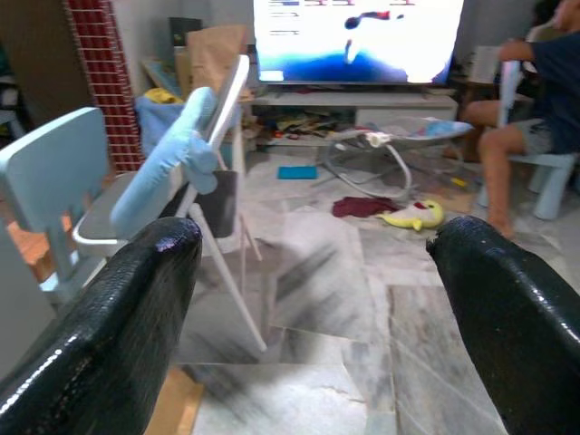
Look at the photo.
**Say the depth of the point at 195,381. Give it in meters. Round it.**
0.96

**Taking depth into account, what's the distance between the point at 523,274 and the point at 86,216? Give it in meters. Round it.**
1.00

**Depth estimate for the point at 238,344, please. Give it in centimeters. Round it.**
106

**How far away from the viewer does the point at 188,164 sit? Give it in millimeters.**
700

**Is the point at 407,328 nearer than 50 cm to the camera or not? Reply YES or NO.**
NO

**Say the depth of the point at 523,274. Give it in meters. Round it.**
0.07

